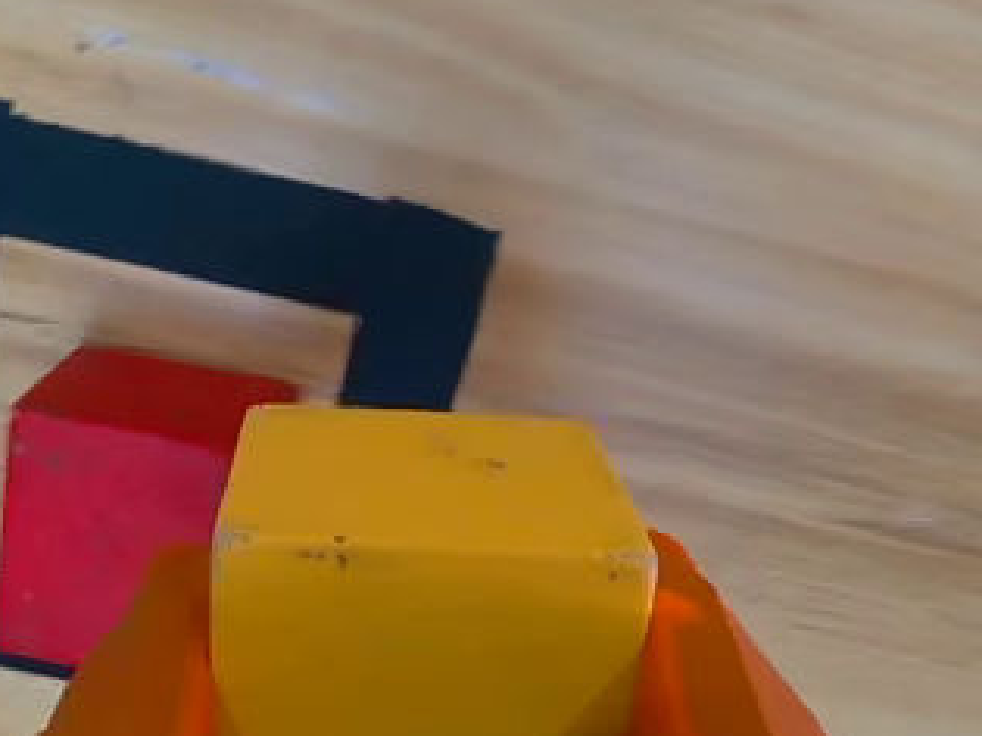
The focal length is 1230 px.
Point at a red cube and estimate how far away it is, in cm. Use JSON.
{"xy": [120, 460], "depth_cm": 17.7}
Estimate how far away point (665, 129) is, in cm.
19.6
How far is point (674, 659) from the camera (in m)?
0.12
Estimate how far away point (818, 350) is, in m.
0.21
